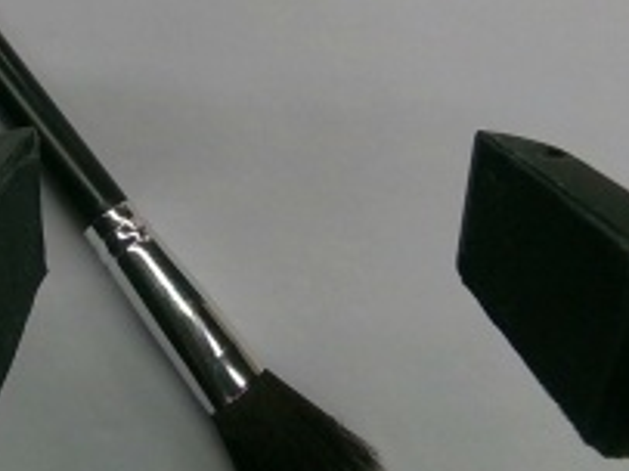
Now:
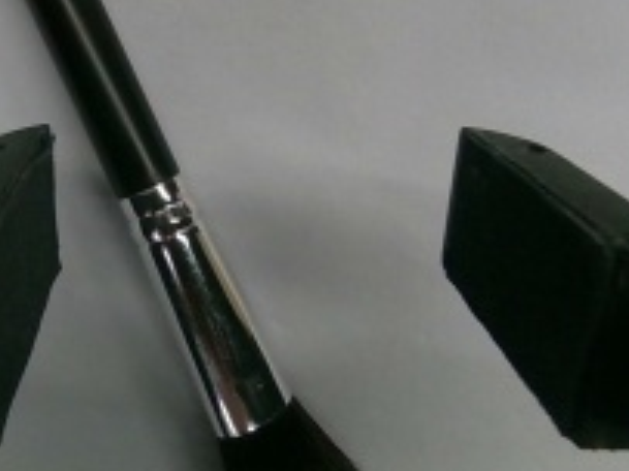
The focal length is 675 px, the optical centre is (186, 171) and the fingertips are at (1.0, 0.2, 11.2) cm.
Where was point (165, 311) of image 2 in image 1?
[142, 316]
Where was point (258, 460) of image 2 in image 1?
[246, 426]
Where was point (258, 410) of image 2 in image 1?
[233, 384]
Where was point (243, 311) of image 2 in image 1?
[204, 302]
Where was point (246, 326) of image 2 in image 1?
[210, 313]
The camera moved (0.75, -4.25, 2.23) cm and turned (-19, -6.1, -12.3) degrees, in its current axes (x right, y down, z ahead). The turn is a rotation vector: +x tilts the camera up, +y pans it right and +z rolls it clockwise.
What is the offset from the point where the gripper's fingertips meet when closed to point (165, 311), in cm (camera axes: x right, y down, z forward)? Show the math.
Match in image 1: (142, 316)
Lens distortion: small
Without the rotation = (142, 316) rotated by (19, 6.1, 12.3) degrees = (209, 86)
Disparity in y = 86 − 311 = -225 px
Pixels from centre = 86 − 171 = -85 px
Depth = (focal length × move down − pixels from centre × move ahead) ÷ disparity = (675 × (-4.25) − (-85) × 2.23) ÷ (-225) = (-2868.75 − (-189.55)) ÷ (-225) = -2679.2 ÷ (-225) = 11.9 cm
Right of the camera = (x − centre x) × depth ÷ focal length = (165 − 186) × 11.9 ÷ 675 = -0.4 cm
Down from the camera = (y − centre y) × depth ÷ focal length = (311 − 171) × 11.9 ÷ 675 = 2.5 cm
Offset = (right, down, depth) − fingertips = (-0.4, 2.5, 11.9) − (1.0, 0.2, 11.2) = (-1.4, 2.3, 0.7) cm
Between the fingers? no
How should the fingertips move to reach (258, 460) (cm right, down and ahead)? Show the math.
Match in image 1: (246, 426)
Lens distortion: small
Without the rotation = (246, 426) rotated by (19, 6.1, 12.3) degrees = (283, 208)
Disparity in y = 208 − 460 = -252 px
Pixels from centre = 208 − 171 = 37 px
Depth = (focal length × move down − pixels from centre × move ahead) ÷ disparity = (675 × (-4.25) − 37 × 2.23) ÷ (-252) = (-2868.75 − 82.51) ÷ (-252) = -2951.26 ÷ (-252) = 11.7 cm
Right of the camera = (x − centre x) × depth ÷ focal length = (258 − 186) × 11.7 ÷ 675 = 1.2 cm
Down from the camera = (y − centre y) × depth ÷ focal length = (460 − 171) × 11.7 ÷ 675 = 5.0 cm
Offset = (right, down, depth) − fingertips = (1.2, 5.0, 11.7) − (1.0, 0.2, 11.2) = (0.2, 4.8, 0.5) cm
Between the fingers? no
